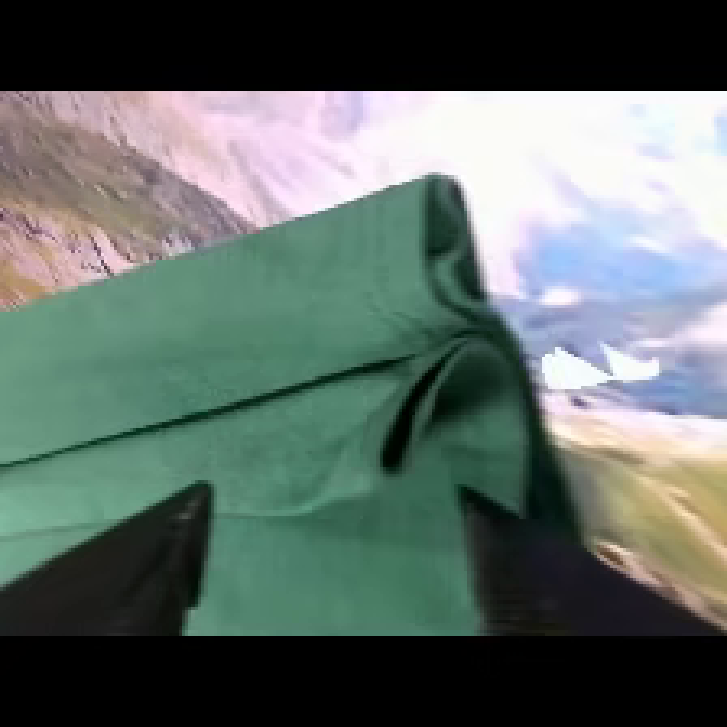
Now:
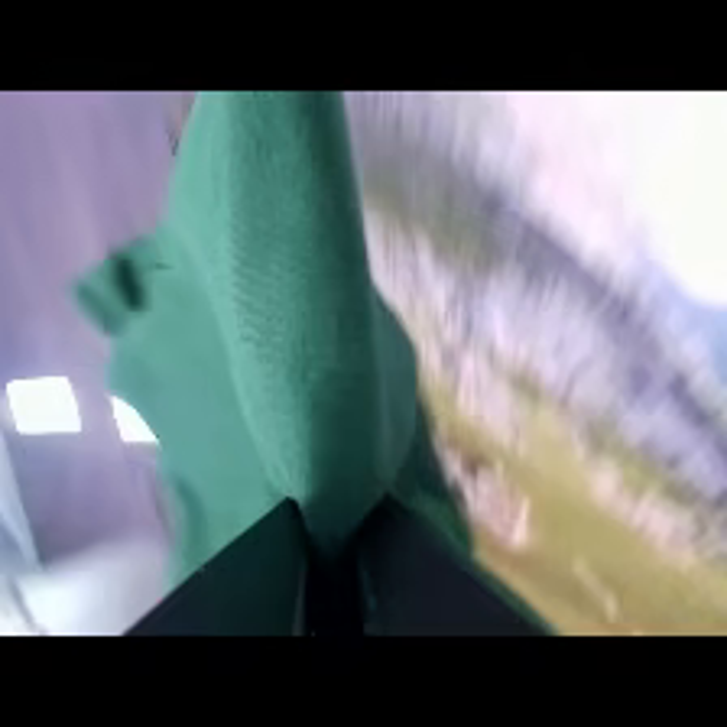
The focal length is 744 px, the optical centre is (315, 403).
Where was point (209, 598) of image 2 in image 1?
on the gripper
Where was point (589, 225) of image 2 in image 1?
[219, 190]
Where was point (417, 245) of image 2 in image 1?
[90, 231]
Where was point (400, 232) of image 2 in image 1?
[75, 221]
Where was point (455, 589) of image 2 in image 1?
on the gripper
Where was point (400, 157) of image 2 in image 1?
[60, 148]
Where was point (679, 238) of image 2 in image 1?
[286, 191]
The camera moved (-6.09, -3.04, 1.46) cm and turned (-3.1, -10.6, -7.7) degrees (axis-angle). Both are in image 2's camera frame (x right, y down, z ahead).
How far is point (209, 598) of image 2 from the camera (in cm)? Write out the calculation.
Match in image 1: it moves with the camera, so can't triangulate
Estimated depth ≈ 10.9 cm
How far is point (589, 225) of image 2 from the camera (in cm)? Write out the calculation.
Match in image 1: (219, 190)
Lens distortion: small
With the camera's turn undone = (219, 190) rotated by (3.1, 10.6, 7.7) degrees = (389, 145)
Disparity in x = 389 − 589 = -200 px
Pixels from centre = 389 − 315 = 74 px
Depth = (focal length × move right − pixels from centre × move ahead) / disparity = (744 × (-6.09) − 74 × 1.46) / (-200) = (-4530.96 − 108.04) / (-200) = -4639 / (-200) = 23.2 cm
